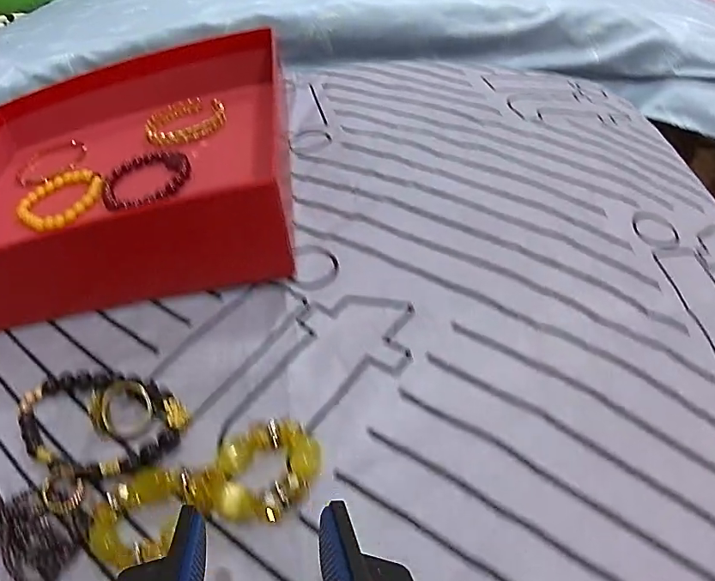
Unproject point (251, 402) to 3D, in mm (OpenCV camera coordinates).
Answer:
(-38, 40, 185)

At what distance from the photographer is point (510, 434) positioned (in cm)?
16.8

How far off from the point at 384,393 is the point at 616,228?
150 millimetres

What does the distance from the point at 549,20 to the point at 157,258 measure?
0.45 metres

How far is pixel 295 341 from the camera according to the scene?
0.20 meters

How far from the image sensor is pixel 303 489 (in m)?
0.16

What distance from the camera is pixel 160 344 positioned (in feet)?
0.68

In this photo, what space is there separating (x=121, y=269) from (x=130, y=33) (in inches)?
15.92

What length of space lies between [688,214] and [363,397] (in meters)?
0.21

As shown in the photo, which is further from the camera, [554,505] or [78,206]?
[78,206]

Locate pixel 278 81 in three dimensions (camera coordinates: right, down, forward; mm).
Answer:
(-38, -115, 273)

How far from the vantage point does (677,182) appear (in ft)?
0.92

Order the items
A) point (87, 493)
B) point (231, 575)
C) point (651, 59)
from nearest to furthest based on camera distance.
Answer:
1. point (231, 575)
2. point (87, 493)
3. point (651, 59)

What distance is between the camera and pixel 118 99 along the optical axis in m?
0.38

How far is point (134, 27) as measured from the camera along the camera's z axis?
50.0 centimetres

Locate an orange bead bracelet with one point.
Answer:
(57, 201)

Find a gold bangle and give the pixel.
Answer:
(186, 124)

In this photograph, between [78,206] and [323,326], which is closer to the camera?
[323,326]

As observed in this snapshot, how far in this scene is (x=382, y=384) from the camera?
18.7 cm
